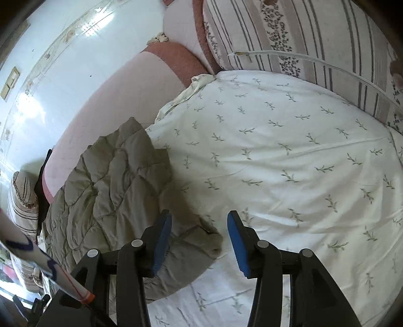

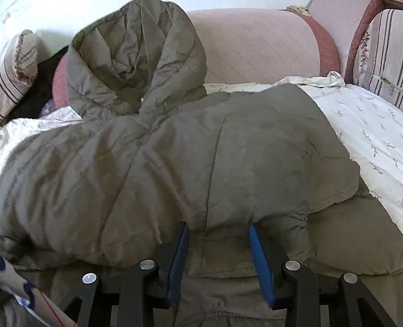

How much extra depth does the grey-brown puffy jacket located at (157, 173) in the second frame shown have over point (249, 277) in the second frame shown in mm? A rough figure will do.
The grey-brown puffy jacket located at (157, 173) in the second frame shown sits 40 mm further back.
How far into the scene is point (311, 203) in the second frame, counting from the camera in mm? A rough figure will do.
Roughly 141 mm from the viewpoint.
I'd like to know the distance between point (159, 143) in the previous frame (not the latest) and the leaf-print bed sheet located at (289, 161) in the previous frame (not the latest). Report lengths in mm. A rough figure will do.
That's roughly 273 mm.
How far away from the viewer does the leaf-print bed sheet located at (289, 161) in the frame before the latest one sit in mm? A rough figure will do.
I'd estimate 185 mm.
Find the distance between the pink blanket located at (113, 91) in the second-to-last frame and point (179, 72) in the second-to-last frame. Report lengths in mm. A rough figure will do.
Roughly 215 mm.
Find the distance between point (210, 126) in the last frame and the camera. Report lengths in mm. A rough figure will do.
Somewhere near 174 mm.
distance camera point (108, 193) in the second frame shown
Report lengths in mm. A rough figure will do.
That's 145 mm.
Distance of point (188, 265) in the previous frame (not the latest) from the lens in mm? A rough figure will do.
I'd estimate 136 mm.
